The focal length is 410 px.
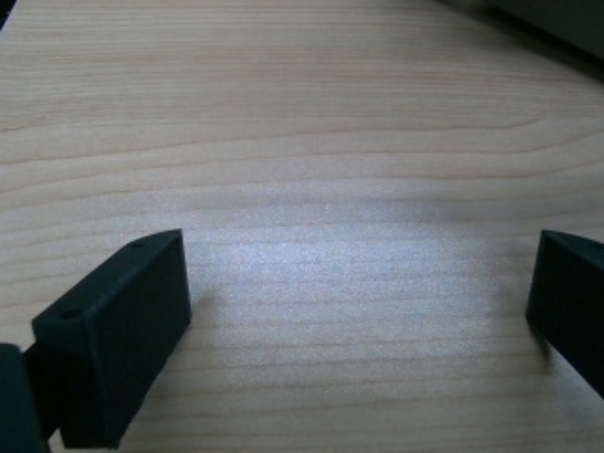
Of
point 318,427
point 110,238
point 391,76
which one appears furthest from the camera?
point 391,76

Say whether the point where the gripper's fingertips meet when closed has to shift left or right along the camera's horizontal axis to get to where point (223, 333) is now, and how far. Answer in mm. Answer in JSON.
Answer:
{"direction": "left", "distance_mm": 37}

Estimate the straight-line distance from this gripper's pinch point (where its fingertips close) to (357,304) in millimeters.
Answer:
22

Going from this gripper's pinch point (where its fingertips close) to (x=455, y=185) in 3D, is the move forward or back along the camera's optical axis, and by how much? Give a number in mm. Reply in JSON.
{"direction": "forward", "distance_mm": 36}

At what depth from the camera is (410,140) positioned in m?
0.160

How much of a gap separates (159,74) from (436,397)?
167 mm

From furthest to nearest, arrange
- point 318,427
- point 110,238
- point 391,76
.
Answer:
point 391,76 > point 110,238 > point 318,427

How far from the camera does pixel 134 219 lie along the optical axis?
0.144m

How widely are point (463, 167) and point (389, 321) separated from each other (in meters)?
0.068

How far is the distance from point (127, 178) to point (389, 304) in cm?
10.4

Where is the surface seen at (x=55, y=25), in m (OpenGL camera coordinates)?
(-0.118, 0.097, -0.200)

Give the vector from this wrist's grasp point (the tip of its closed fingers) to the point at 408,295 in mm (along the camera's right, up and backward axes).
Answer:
(20, -14, -15)

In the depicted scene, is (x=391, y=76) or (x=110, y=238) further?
(x=391, y=76)

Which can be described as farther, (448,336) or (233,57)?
(233,57)

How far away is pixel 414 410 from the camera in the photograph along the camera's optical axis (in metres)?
0.112

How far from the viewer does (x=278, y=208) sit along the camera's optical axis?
0.146 m

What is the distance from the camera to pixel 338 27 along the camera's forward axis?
196 mm

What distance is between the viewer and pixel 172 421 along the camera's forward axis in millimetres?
111

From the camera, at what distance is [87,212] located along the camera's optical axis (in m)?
0.146

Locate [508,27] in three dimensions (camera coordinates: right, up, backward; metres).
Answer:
(0.101, 0.097, -0.195)

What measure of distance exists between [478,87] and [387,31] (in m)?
0.053

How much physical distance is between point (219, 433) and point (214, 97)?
12.8cm

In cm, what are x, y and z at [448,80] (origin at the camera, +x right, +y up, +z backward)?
(6.4, 6.4, -17.7)

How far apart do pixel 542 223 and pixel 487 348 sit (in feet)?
0.169

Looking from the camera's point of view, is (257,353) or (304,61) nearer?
(257,353)

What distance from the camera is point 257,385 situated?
0.116m

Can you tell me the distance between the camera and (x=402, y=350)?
0.120 m
